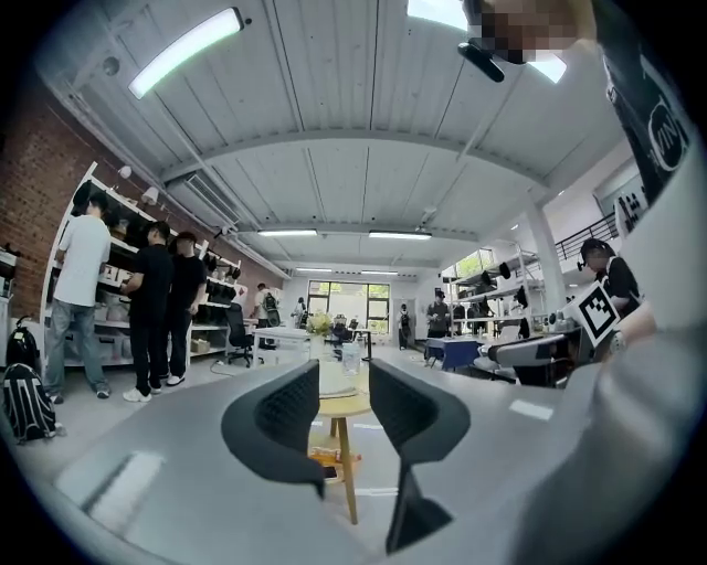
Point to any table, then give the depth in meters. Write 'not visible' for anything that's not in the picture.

(340, 407), 0.45 m

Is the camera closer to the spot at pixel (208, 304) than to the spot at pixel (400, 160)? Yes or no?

no

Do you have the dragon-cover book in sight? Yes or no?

no

